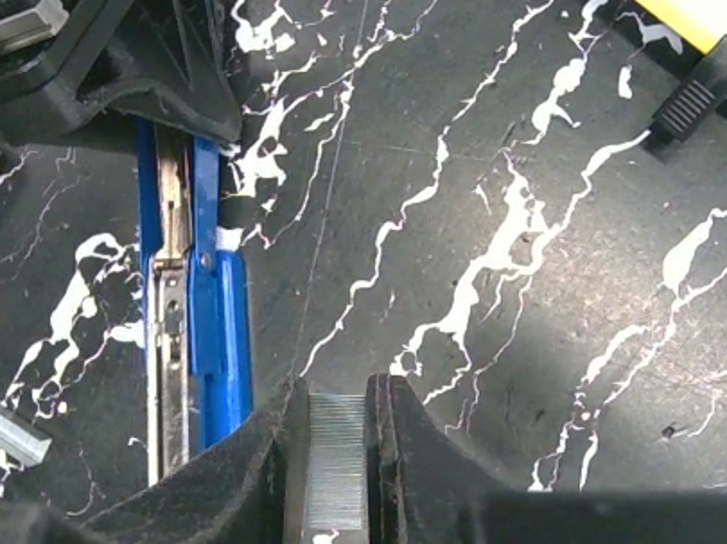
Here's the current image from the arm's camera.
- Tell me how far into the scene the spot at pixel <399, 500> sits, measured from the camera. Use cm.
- 7.8 centimeters
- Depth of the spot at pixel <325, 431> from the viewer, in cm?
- 14.5 centimeters
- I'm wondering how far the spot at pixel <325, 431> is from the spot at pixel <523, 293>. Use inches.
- 5.0 inches
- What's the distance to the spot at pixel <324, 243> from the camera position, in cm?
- 27.2 centimeters
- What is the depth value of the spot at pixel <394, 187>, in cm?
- 26.7 centimeters
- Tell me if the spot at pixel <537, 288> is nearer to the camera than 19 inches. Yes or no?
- yes
